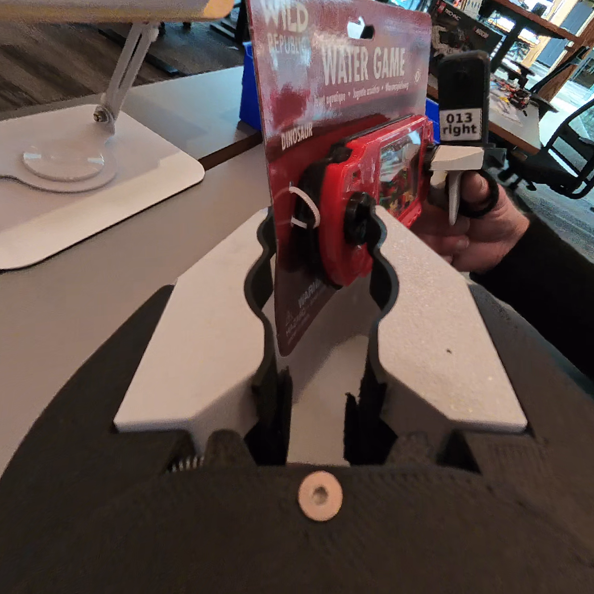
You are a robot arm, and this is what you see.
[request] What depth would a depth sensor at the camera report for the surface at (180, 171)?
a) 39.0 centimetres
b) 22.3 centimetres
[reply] a)
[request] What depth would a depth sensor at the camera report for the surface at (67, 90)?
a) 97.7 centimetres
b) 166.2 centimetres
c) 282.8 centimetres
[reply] b)
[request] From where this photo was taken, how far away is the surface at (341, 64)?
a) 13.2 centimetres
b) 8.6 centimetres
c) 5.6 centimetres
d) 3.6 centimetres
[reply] a)
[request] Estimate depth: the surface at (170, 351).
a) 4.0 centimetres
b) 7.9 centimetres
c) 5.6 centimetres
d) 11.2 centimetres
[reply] b)
